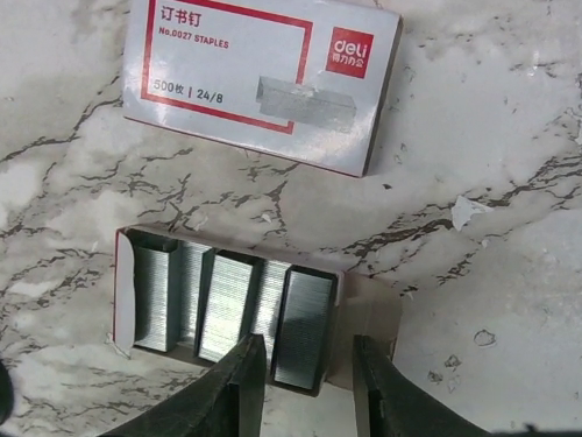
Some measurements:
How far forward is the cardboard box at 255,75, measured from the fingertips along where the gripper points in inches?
1.6 inches.
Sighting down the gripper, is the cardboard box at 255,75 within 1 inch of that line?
No.
